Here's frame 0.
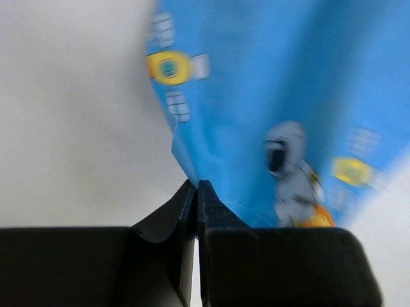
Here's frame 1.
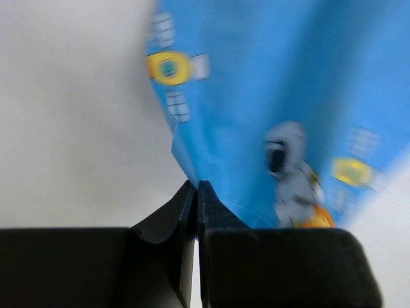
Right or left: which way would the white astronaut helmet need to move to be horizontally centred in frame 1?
left

